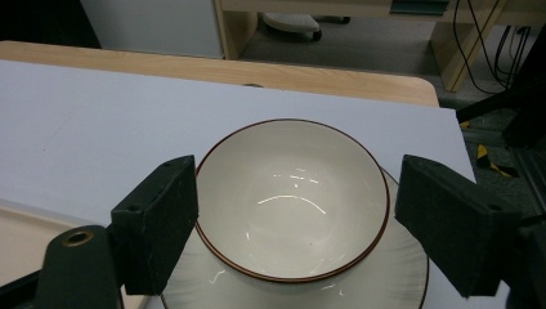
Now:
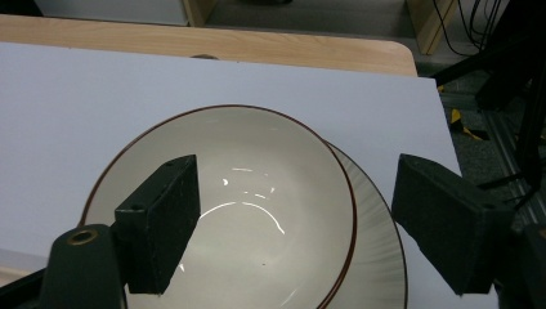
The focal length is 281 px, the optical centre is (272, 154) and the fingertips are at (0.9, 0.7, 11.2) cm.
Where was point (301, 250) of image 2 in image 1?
[343, 234]
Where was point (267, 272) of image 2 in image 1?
[313, 250]
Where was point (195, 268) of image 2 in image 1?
[256, 243]
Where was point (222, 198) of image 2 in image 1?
[275, 192]
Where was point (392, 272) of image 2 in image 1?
[414, 256]
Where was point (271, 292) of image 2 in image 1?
[317, 265]
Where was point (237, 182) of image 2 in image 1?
[289, 180]
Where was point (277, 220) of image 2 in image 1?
[323, 211]
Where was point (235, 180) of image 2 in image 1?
[287, 178]
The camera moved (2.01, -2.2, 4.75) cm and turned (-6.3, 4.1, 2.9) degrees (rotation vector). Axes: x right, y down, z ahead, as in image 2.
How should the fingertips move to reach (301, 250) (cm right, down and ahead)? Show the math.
Same point in image 1: (343, 234)
Lens distortion: small
With the camera's turn undone = (343, 234) rotated by (6.3, -4.1, -2.9) degrees = (324, 198)
Shift in y = 198 - 250 = -52 px
Pixels from centre = 198 - 154 = 44 px
Depth = (focal length × move down - pixels from centre × move ahead) / shift = (281 × (-2.2) - 44 × 4.75) / (-52) = (-618.2 - 209) / (-52) = -827.2 / (-52) = 15.9 cm
Right of the camera = (x - centre x) × depth / focal length = (301 - 272) × 15.9 / 281 = 1.6 cm
Down from the camera = (y - centre y) × depth / focal length = (250 - 154) × 15.9 / 281 = 5.4 cm
From the fingertips = (right, down, depth) - fingertips = (1.6, 5.4, 15.9) - (0.9, 0.7, 11.2) = (0.7, 4.7, 4.7) cm
If I closed now, would that point be between the fingertips? no
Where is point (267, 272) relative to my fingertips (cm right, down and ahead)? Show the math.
Same point in image 1: (313, 250)
Lens distortion: small
With the camera's turn undone = (313, 250) rotated by (6.3, -4.1, -2.9) degrees = (296, 214)
Shift in y = 214 - 272 = -58 px
Pixels from centre = 214 - 154 = 60 px
Depth = (focal length × move down - pixels from centre × move ahead) / shift = (281 × (-2.2) - 60 × 4.75) / (-58) = (-618.2 - 285) / (-58) = -903.2 / (-58) = 15.6 cm
Right of the camera = (x - centre x) × depth / focal length = (267 - 272) × 15.6 / 281 = -0.3 cm
Down from the camera = (y - centre y) × depth / focal length = (272 - 154) × 15.6 / 281 = 6.6 cm
From the fingertips = (right, down, depth) - fingertips = (-0.3, 6.6, 15.6) - (0.9, 0.7, 11.2) = (-1.2, 5.9, 4.4) cm
If I closed now, would that point be between the fingertips? no
